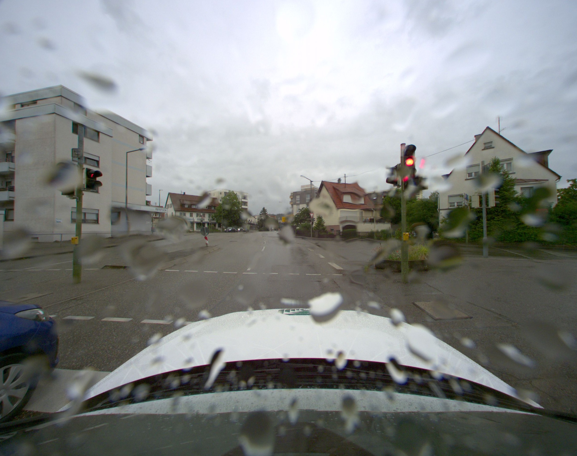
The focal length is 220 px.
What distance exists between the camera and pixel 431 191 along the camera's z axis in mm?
29733

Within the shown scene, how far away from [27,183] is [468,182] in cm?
4342

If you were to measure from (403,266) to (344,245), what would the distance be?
11239 mm

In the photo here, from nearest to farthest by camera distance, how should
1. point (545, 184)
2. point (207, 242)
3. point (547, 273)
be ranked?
point (547, 273) → point (207, 242) → point (545, 184)

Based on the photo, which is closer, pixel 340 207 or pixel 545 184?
pixel 545 184

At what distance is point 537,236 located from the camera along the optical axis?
54.7 feet

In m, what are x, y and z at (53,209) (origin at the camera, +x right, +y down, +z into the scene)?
(-22.06, -1.56, 19.94)

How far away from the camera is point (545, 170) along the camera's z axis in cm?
1848

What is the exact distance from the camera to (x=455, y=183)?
22697 mm

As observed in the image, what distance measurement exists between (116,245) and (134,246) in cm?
156

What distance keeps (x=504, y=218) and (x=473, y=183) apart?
198 inches

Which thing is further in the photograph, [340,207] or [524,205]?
[340,207]

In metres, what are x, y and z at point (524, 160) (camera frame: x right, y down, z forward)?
(20.75, -5.86, 19.34)

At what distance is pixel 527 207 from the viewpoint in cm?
1719

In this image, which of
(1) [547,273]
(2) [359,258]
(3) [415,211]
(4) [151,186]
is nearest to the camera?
(1) [547,273]

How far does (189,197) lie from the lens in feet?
250

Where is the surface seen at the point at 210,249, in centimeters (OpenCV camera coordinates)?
(-498, 136, 1302)

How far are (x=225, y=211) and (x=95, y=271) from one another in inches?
2617

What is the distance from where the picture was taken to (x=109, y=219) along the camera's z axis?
81.0ft

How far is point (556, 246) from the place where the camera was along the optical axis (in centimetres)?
1556

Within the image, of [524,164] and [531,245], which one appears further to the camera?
[524,164]

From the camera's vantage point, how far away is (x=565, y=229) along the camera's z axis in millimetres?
15860

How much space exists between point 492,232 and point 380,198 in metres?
37.2
